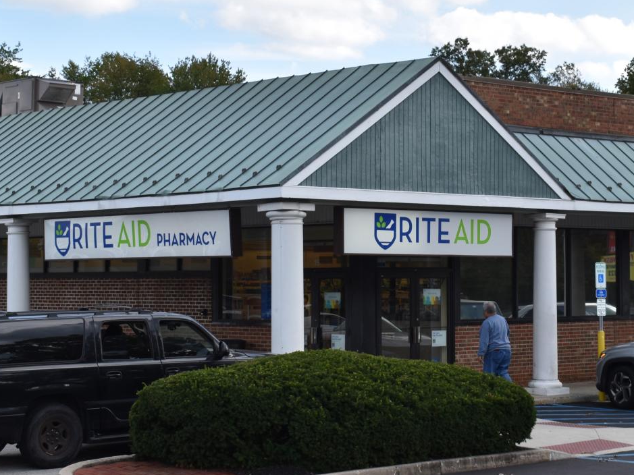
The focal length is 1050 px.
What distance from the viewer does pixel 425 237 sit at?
58.9 ft

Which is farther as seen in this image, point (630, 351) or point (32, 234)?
point (32, 234)

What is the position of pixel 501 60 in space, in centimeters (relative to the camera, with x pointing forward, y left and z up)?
(7622, -1334, 1282)

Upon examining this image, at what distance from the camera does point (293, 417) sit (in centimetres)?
1055

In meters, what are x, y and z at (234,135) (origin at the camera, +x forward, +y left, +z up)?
(18.87, 1.48, 1.83)

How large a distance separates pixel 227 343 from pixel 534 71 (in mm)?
63023

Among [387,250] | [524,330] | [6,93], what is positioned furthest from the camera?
[6,93]

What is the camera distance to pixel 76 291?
22.8 metres

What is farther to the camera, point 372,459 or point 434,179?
point 434,179

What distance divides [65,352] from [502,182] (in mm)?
9392

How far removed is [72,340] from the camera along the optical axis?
1233cm

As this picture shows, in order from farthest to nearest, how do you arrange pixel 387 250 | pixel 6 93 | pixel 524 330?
pixel 6 93 → pixel 524 330 → pixel 387 250

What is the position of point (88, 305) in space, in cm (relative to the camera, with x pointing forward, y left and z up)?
(2252, 488, -145)

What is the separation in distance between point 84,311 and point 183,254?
4.95 metres

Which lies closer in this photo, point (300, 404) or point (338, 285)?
point (300, 404)

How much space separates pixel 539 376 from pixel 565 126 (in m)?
5.92

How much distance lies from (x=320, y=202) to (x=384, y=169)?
1.48 metres

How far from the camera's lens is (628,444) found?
535 inches

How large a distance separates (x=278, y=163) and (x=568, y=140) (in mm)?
7984

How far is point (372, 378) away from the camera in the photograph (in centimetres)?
1133

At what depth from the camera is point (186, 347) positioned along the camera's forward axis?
526 inches

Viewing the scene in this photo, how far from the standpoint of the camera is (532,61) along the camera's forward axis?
3045 inches

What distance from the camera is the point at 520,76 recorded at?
77.8m
